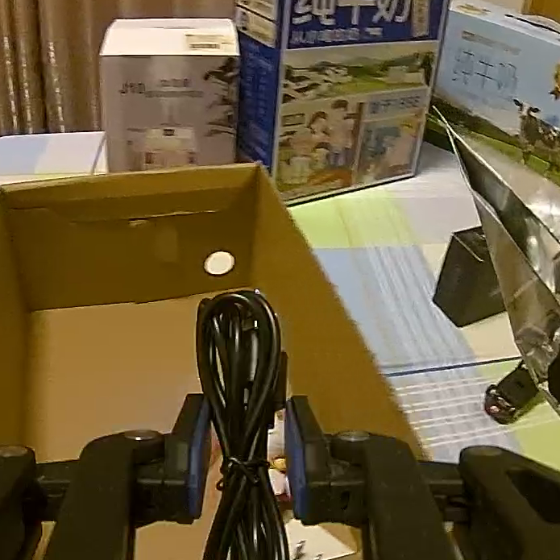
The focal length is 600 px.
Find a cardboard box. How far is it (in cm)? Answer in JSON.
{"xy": [170, 77], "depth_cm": 56.2}
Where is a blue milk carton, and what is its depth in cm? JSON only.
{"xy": [340, 23], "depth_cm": 56.6}
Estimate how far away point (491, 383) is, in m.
0.48
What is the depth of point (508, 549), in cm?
6.8
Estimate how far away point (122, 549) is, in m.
0.07
